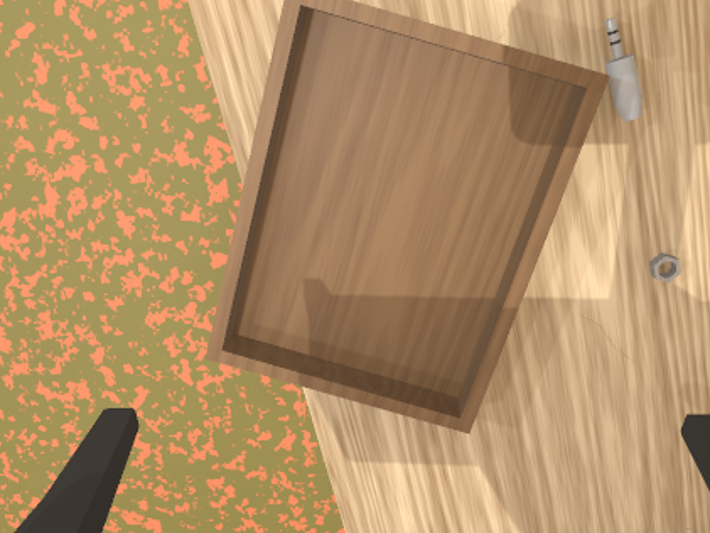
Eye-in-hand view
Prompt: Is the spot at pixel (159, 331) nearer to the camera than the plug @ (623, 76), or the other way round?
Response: The plug @ (623, 76)

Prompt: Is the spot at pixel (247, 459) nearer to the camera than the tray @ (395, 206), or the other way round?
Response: The tray @ (395, 206)

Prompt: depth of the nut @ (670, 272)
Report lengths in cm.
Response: 25.1 cm

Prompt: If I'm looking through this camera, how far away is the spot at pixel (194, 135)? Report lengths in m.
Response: 0.250 m

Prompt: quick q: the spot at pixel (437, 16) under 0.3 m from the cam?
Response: Yep

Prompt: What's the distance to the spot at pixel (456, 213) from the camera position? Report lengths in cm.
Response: 24.9 cm

